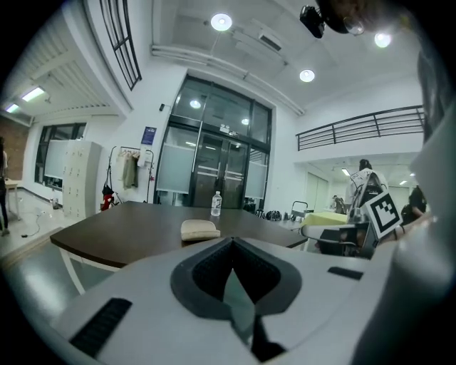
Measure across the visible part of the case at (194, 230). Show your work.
Real size ~ 16.5 cm
Endpoints: (180, 230), (219, 230)
Apparent size = 219 - 180 = 39 px
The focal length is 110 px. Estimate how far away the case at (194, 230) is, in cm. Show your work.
Depth = focal length * real size / apparent size = 110 * 16.5 / 39 = 46.5 cm
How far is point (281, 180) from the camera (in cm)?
359.2
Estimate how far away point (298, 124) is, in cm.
390.9
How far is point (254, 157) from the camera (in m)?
3.60
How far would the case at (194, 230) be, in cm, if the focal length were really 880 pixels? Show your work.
Depth = focal length * real size / apparent size = 880 * 16.5 / 39 = 372.3 cm
